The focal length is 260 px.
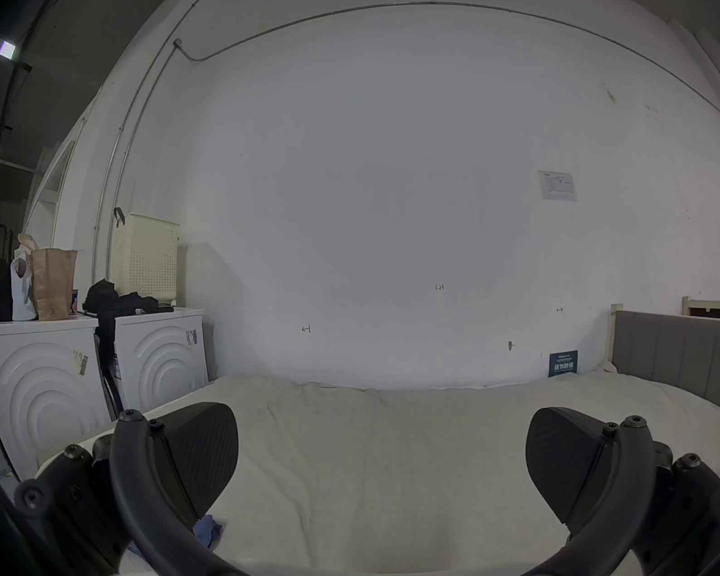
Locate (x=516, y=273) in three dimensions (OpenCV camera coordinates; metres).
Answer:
(0.718, -0.065, 1.047)

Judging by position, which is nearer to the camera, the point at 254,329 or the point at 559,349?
the point at 559,349

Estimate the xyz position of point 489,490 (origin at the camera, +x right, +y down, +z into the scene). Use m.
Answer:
(0.265, 0.442, 0.397)

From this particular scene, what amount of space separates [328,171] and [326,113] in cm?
39.6

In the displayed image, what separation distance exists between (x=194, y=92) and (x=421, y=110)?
2014mm

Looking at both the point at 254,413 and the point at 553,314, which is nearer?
the point at 254,413

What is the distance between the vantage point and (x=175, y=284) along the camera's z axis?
1.31 m

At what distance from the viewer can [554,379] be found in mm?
920

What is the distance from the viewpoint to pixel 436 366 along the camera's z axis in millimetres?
1116

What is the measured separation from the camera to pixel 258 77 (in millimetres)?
1383

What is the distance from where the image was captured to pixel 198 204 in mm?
1440

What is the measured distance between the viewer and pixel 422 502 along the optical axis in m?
0.40

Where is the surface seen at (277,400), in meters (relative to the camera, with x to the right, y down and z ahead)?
(-0.332, 0.444, 0.936)

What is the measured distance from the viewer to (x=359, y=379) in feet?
3.90

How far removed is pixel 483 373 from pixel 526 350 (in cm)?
23.5

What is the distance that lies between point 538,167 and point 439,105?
0.63 m

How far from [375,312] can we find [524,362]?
0.76m

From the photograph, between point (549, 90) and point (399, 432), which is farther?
point (549, 90)

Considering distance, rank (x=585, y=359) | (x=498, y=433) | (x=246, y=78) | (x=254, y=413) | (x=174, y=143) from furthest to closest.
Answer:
1. (x=174, y=143)
2. (x=246, y=78)
3. (x=585, y=359)
4. (x=254, y=413)
5. (x=498, y=433)

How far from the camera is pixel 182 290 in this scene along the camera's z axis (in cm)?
145.8

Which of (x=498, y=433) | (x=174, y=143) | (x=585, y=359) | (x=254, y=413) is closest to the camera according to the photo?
(x=498, y=433)

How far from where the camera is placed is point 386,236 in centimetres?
117.7

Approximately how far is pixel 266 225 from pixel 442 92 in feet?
4.02
